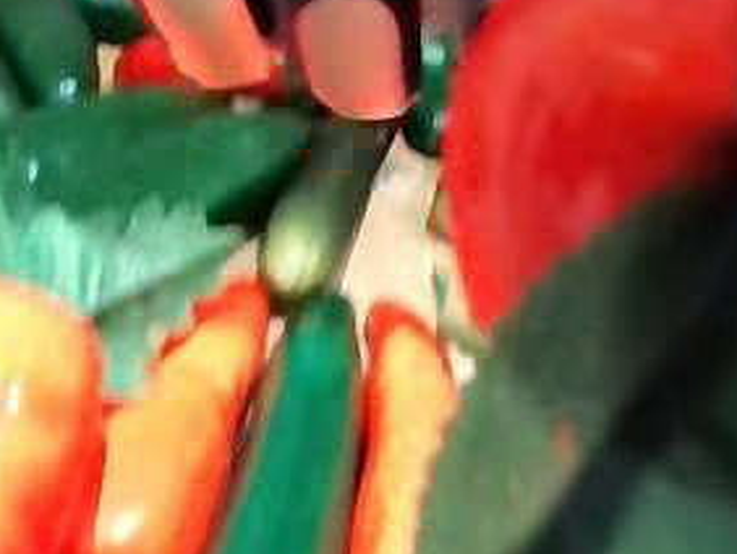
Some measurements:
Input: Farther one, the point at 706,531 or the point at 476,265?
Output: point at 476,265
Input: If you measured straight from the point at 505,526 to the point at 631,45 with a ruler, what would you get? (Unit: inches) Digits only.
Output: 1.8
Input: distance from camera to the point at 631,45? (Unit: inches) Digits only.
Output: 2.7
